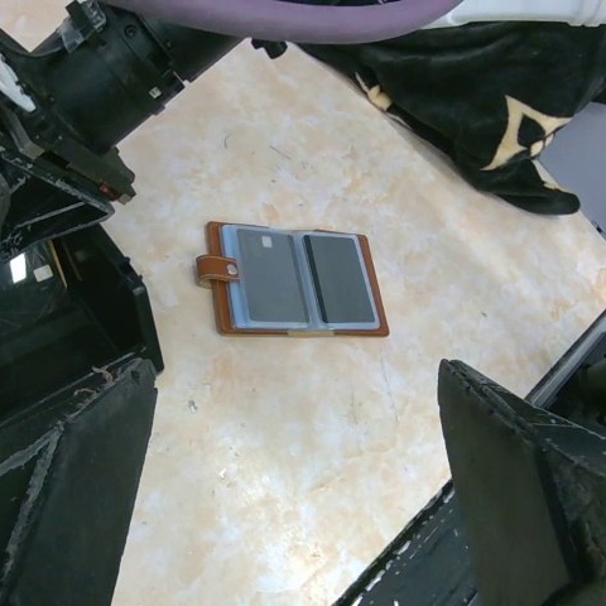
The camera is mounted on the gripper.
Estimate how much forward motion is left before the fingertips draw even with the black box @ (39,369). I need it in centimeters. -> 11 cm ahead.
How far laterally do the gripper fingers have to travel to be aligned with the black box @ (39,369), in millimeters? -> 168 mm left, roughly.
